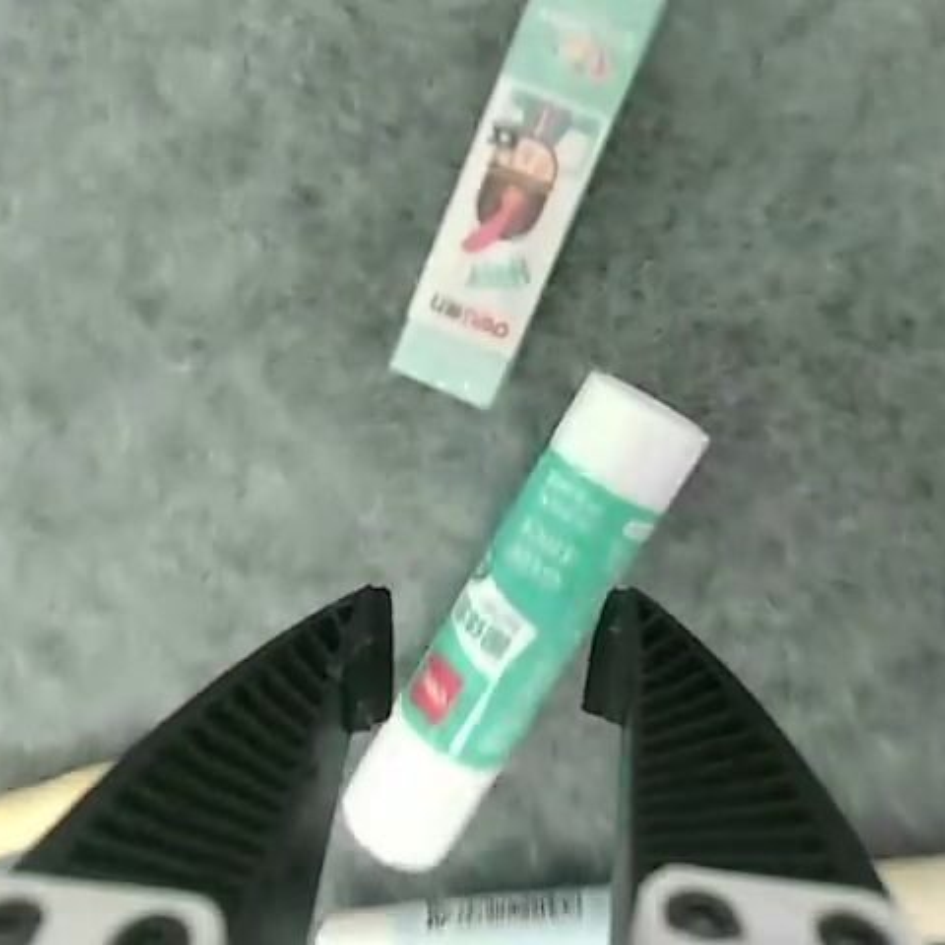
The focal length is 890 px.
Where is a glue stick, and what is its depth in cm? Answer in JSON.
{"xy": [550, 571], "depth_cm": 12.8}
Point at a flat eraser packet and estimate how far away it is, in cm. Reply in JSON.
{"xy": [526, 189], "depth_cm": 12.4}
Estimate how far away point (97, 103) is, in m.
0.139
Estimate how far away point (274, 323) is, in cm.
14.3
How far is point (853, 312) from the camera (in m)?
0.129
